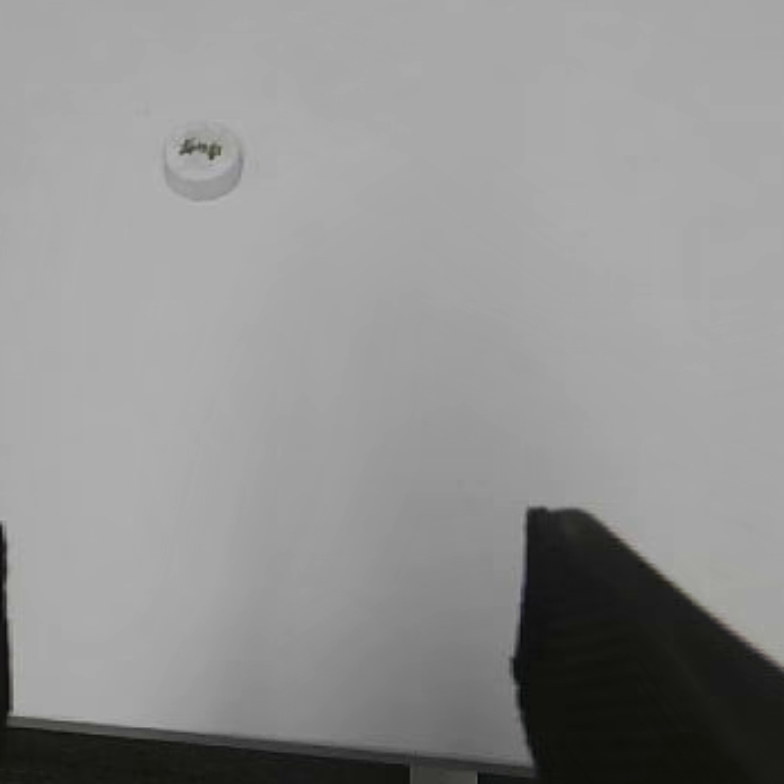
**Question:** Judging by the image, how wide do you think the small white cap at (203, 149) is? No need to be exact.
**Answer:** 3 centimetres, roughly.

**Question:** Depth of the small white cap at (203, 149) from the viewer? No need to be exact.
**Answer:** 43 centimetres, roughly.

